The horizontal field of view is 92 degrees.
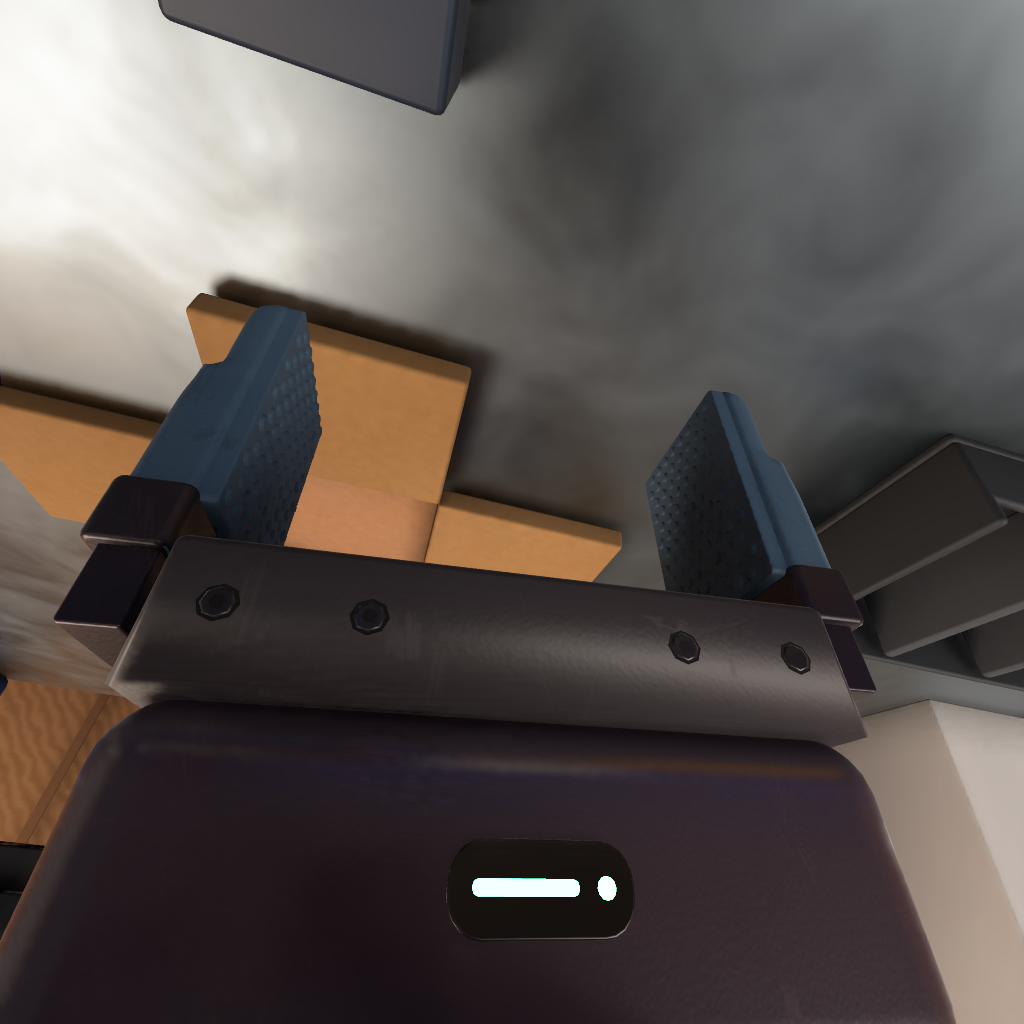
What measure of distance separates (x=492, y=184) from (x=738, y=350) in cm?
10.1

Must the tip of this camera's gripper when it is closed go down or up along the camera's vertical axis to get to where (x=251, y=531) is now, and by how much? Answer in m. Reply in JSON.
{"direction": "down", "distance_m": 0.030}

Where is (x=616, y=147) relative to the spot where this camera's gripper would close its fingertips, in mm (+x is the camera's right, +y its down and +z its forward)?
(30, -72, 4)

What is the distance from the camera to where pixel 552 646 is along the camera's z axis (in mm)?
65

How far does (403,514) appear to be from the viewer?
0.276m

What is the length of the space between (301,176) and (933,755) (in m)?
0.595

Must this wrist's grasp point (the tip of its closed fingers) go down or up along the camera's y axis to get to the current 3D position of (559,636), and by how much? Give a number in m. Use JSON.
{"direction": "down", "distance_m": 0.043}

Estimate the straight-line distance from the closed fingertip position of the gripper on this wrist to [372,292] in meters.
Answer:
0.082

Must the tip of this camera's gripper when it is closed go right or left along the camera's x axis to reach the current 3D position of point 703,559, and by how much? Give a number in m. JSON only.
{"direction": "right", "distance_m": 0.046}

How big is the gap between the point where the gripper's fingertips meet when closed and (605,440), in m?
0.101

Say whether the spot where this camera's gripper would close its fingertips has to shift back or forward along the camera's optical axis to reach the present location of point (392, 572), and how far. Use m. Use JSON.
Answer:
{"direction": "back", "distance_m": 0.062}

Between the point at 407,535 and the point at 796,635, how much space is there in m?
0.243

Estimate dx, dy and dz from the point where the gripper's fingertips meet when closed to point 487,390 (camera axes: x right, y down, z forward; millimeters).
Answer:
(-8, -24, 75)

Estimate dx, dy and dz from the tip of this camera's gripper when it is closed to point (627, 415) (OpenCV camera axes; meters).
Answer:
(0.050, -0.014, 0.078)

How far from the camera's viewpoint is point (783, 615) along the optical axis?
0.076 m

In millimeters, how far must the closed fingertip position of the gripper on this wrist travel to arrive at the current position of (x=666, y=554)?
57

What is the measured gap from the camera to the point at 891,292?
6.15 inches

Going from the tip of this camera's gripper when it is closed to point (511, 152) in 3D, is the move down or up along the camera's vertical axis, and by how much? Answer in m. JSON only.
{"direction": "up", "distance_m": 0.073}

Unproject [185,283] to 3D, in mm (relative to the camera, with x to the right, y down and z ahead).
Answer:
(-117, -82, 177)

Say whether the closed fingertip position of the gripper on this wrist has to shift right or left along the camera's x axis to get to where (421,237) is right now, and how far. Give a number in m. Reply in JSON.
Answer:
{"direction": "left", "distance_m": 0.027}
